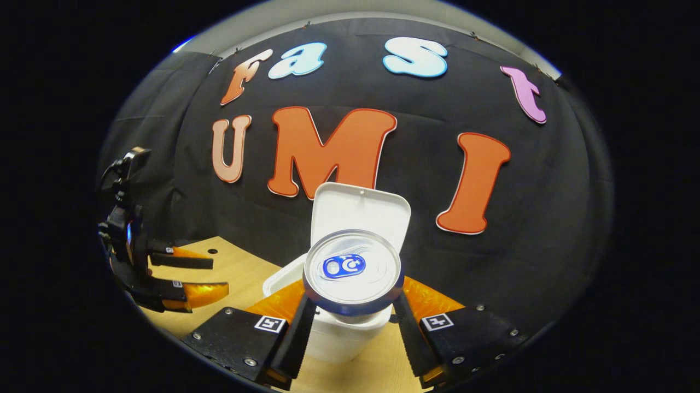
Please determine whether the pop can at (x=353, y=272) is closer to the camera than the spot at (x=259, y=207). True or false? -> True.
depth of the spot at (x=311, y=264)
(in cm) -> 10.2 cm.
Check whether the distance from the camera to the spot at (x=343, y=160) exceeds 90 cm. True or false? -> False.
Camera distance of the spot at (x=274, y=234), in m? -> 0.588 m.
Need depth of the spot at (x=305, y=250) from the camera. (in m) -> 0.568 m.
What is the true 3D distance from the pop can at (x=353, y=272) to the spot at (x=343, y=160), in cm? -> 36.2 cm.
